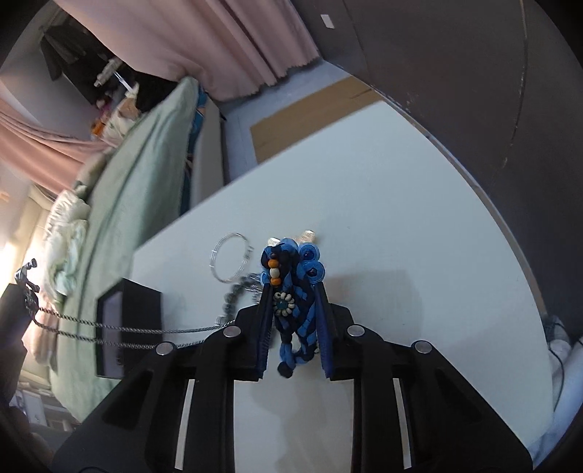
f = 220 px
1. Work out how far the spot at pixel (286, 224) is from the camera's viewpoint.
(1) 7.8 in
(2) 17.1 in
1
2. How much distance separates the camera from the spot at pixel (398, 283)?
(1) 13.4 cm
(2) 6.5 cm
1
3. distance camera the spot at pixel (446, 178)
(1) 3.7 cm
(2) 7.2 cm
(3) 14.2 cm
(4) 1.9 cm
3
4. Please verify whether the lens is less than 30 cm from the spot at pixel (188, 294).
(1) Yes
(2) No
1
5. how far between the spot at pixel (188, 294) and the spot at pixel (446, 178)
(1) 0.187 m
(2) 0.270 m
2
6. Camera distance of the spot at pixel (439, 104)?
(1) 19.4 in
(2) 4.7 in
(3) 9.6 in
1
